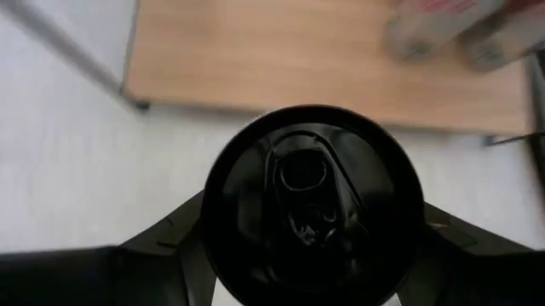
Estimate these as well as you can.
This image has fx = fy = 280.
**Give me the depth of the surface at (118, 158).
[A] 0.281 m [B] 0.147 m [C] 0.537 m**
[A]

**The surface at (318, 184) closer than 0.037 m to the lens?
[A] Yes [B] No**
[B]

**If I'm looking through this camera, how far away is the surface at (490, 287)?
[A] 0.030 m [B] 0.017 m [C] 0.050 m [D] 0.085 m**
[C]

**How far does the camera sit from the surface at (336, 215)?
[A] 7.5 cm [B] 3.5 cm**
[A]

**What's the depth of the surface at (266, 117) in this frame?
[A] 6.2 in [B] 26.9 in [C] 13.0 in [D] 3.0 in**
[D]

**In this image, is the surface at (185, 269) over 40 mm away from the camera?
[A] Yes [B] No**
[A]

